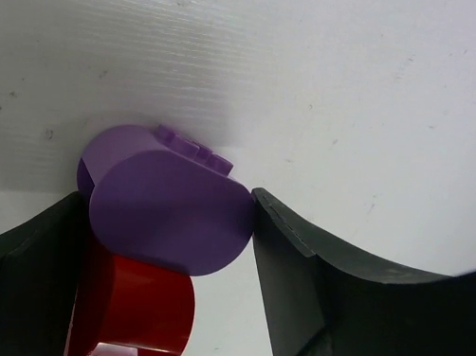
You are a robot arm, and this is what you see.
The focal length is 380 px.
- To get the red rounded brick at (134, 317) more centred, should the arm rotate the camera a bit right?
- No.
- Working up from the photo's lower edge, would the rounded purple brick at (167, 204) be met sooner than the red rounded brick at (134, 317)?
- No.
